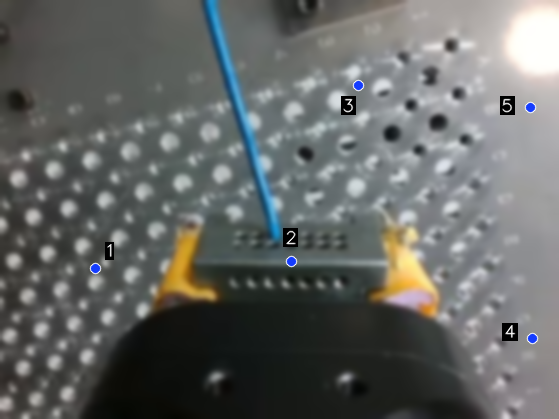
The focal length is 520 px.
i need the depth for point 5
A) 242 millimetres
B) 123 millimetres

A)

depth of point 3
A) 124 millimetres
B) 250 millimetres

B)

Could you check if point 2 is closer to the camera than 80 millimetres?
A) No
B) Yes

A)

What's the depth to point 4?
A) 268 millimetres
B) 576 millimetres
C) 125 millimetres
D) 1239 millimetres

A)

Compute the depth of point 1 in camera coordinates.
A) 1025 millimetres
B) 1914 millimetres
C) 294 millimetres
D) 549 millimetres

C)

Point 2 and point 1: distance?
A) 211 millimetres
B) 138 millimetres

A)

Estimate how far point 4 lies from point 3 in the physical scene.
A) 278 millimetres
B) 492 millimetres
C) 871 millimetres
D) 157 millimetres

D)

